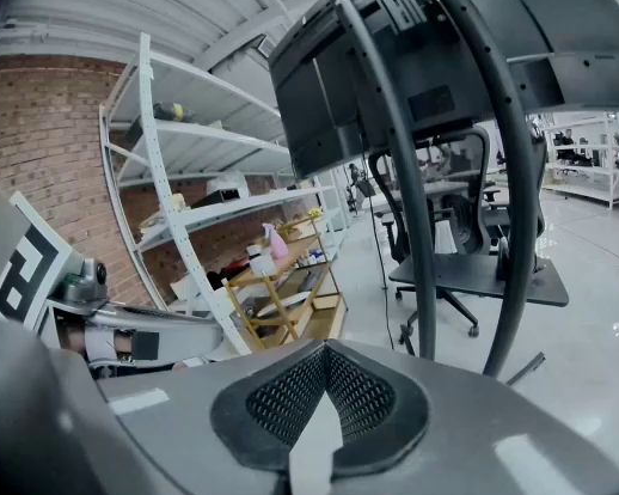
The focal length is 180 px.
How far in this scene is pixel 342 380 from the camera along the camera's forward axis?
86mm

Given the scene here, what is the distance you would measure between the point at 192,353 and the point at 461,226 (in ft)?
3.351

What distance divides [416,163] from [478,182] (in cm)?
59.1

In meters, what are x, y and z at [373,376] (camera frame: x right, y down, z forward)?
(0.027, 0.058, 0.068)

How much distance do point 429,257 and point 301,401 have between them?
39.4 cm

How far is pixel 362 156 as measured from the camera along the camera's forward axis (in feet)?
1.626

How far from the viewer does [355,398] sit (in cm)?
7.6

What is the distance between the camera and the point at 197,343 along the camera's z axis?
12.3cm

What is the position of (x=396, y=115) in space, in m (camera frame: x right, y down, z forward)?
(0.163, -0.257, 0.278)

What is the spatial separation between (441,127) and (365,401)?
49.8 cm

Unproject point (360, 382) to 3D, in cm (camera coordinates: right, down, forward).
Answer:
(2.3, 6.6, 7.4)

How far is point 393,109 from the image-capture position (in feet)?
0.903

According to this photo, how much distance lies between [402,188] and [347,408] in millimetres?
372

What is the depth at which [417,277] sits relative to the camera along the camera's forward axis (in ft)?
1.262

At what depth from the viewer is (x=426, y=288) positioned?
0.379 metres

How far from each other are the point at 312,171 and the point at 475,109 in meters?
0.534

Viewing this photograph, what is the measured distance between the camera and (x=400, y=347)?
0.844 m

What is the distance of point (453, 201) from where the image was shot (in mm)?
671
